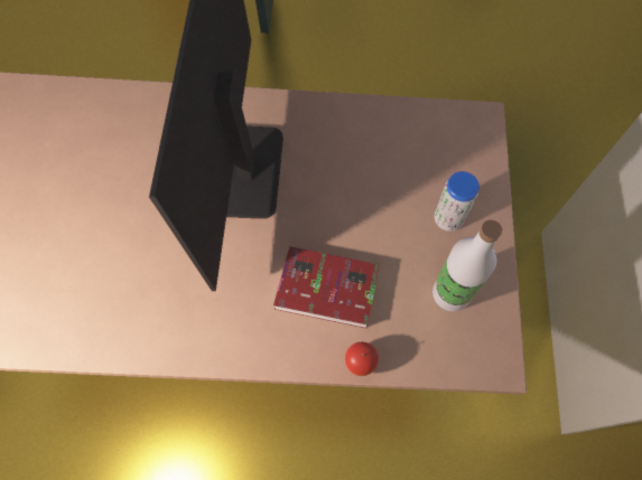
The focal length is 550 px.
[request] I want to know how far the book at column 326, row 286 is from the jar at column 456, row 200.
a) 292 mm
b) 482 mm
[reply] a
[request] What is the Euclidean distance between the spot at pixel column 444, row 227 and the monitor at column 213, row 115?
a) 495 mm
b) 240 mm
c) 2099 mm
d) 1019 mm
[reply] a
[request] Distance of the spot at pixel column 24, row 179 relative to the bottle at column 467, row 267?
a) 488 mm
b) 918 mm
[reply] b
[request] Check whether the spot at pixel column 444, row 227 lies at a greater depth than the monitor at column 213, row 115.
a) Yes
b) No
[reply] a
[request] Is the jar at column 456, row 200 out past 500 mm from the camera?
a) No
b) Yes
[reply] b
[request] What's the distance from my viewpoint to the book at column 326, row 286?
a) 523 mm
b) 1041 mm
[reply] b
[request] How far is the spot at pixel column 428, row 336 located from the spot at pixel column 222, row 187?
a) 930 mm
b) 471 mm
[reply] b
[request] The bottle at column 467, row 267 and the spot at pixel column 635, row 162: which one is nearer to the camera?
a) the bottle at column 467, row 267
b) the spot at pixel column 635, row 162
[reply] a
